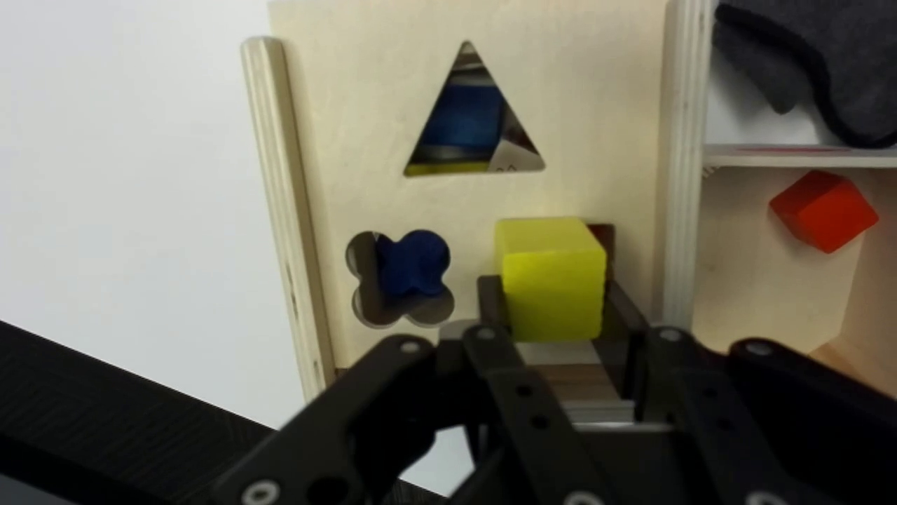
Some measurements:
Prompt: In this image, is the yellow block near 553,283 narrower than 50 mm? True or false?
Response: true

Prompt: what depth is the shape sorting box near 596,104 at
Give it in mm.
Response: 165 mm

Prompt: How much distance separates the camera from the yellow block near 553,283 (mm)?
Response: 159 mm

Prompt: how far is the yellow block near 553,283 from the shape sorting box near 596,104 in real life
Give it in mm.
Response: 59 mm

